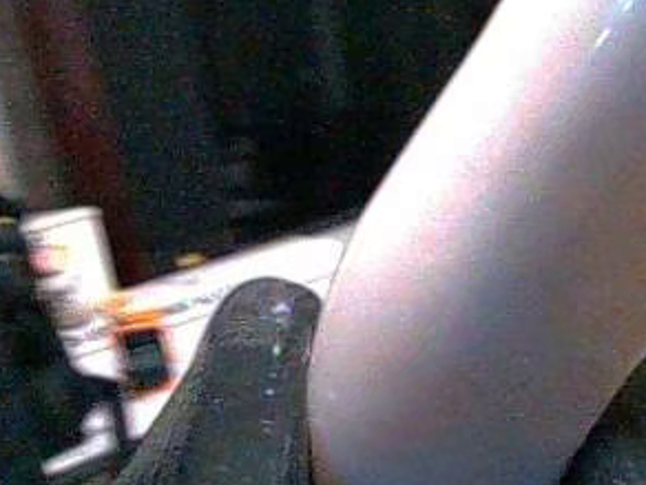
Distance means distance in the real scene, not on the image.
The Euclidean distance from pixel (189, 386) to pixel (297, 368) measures 1 cm.
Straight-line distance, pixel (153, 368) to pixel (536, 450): 100 cm.
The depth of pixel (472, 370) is 6 cm.
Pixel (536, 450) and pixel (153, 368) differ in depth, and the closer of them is pixel (536, 450).
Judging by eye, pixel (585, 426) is 6 cm from the camera.
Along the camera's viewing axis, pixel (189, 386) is 7 cm out.
